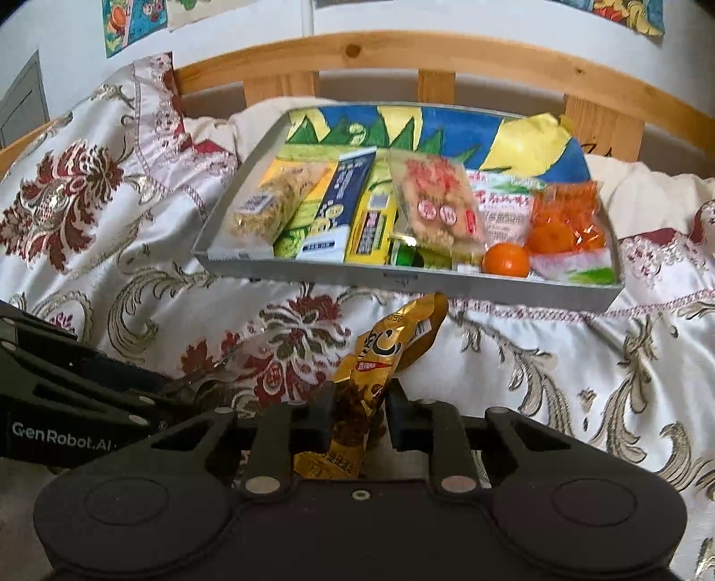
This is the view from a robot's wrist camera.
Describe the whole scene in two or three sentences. A black gripper holds a shiny wrapper above a patterned cloth with floral and scroll designs. Behind it, a shallow open box holds an assortment of packaged items and a small round orange object. A wooden rail and a pale wall with colourful pictures are in the background.
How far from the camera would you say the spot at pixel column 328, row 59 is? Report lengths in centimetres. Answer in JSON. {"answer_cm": 34}
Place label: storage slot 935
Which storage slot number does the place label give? Slot 935
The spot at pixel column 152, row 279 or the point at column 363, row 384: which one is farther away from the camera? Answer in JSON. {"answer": "spot at pixel column 152, row 279"}
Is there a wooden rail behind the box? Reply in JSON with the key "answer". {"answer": "yes"}
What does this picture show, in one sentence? It shows a robot-style gripper grasping a shiny packet in front of a box of packaged goods on a patterned fabric.
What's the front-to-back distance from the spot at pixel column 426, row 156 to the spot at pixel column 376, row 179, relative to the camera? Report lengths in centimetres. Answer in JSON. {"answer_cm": 6}
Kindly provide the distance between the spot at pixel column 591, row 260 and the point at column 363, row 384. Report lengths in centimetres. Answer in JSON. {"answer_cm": 18}
